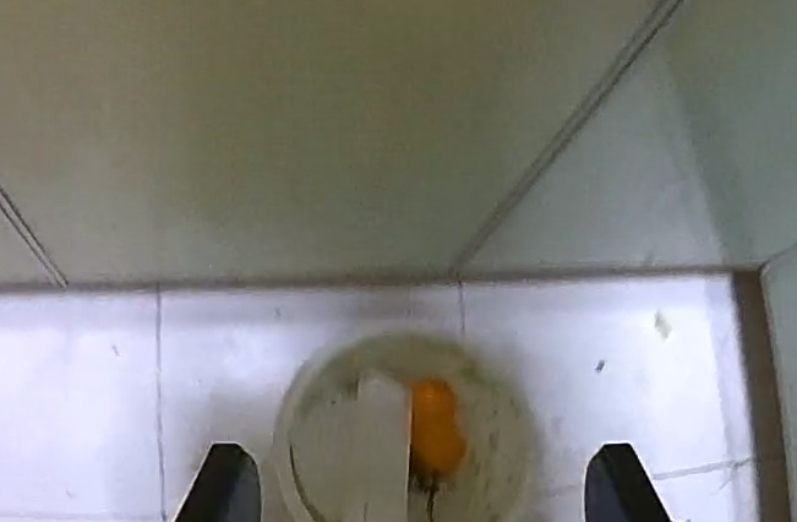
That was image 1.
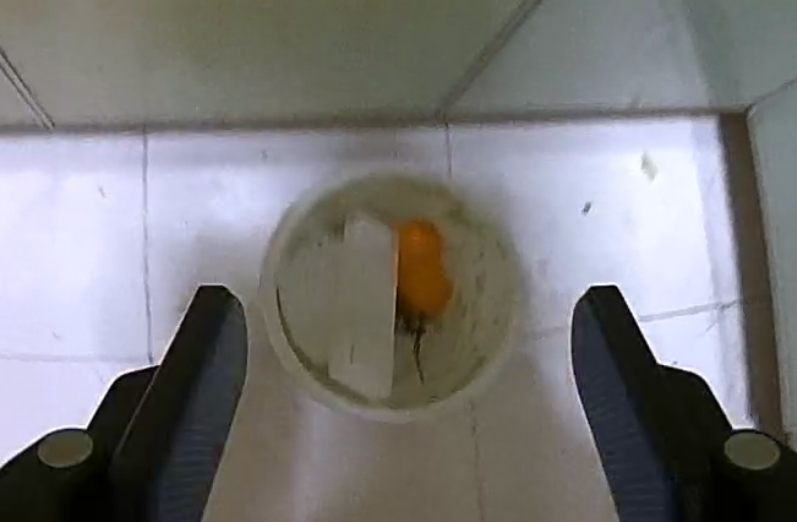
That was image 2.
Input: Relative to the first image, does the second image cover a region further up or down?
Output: Down.
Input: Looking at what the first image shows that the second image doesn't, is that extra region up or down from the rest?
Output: Up.
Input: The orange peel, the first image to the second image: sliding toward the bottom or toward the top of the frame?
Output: Toward the top.
